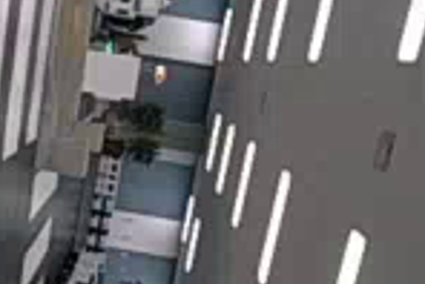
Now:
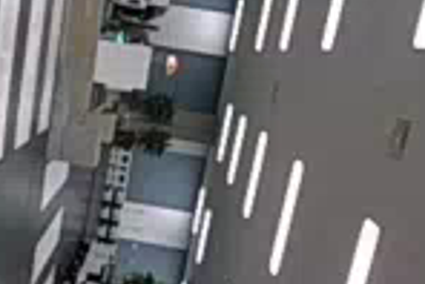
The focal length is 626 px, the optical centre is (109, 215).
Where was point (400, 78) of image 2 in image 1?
[387, 91]
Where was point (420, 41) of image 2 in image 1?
[404, 54]
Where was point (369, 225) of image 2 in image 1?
[355, 236]
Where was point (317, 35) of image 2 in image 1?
[304, 47]
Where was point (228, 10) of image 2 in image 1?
[216, 20]
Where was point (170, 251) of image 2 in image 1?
[159, 259]
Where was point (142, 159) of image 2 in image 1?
[131, 168]
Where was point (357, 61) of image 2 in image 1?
[343, 73]
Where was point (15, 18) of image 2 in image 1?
[3, 30]
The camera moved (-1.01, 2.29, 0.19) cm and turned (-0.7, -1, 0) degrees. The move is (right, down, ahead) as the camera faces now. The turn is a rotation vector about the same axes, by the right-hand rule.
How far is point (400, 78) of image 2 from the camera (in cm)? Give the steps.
Same point in image 1: (387, 91)
Lens distortion: small
With the camera's turn undone = (387, 91) rotated by (0.7, 1, 0) degrees = (401, 82)
Disparity in y = 82 − 78 = 4 px, too small to triangulate
Depth ≈ 422.3 cm
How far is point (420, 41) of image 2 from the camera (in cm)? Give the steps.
Same point in image 1: (404, 54)
Lens distortion: small
With the camera's turn undone = (404, 54) rotated by (0.7, 1, 0) degrees = (418, 44)
Disparity in y = 44 − 41 = 3 px, too small to triangulate
Depth ≈ 391.0 cm
